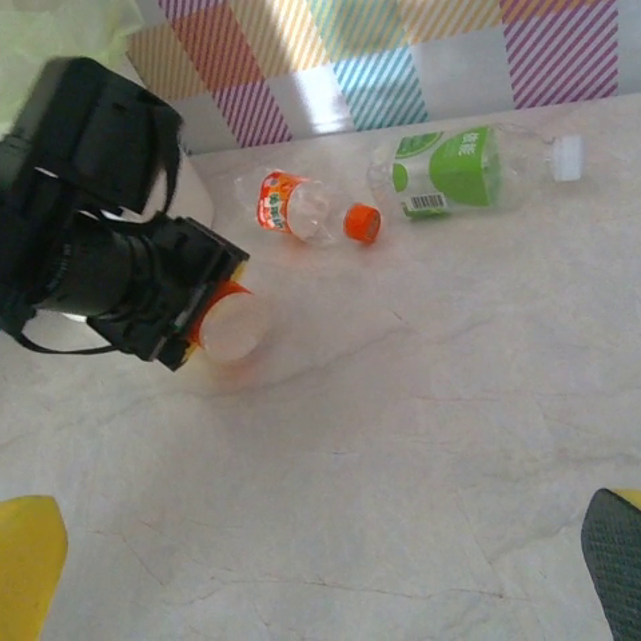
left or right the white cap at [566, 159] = Right.
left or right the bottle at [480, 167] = Right.
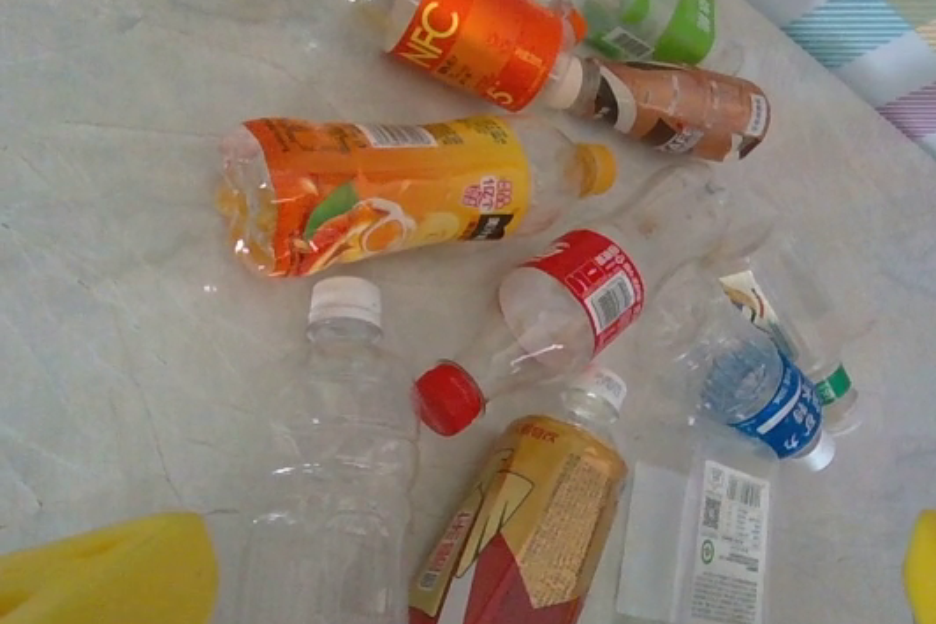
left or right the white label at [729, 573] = Right.
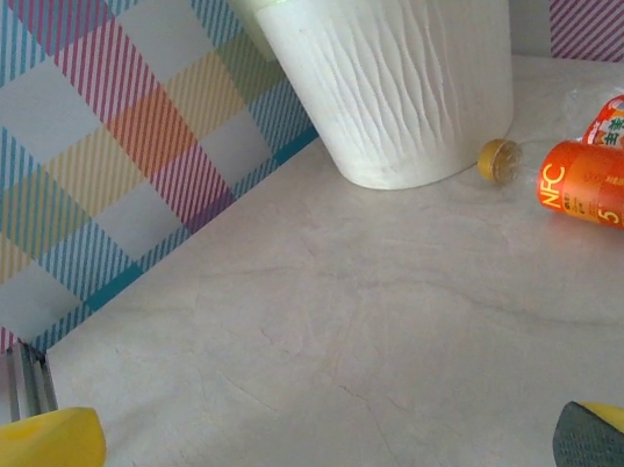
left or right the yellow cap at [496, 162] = Right.
